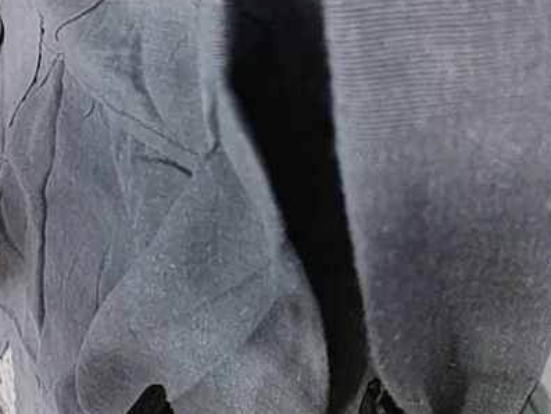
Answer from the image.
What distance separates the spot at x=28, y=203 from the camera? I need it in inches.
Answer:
9.9 in
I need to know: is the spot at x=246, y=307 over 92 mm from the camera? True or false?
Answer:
true
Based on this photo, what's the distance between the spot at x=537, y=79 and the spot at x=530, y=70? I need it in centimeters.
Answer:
0.2 cm
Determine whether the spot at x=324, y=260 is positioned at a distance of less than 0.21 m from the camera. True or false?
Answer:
true
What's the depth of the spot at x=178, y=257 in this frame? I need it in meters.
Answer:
0.129 m
